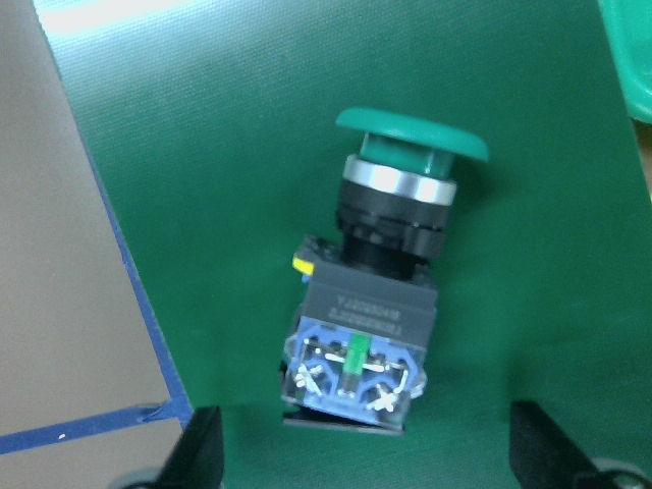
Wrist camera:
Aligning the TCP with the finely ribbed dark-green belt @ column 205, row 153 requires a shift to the left.
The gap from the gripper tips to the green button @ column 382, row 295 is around 7 cm.
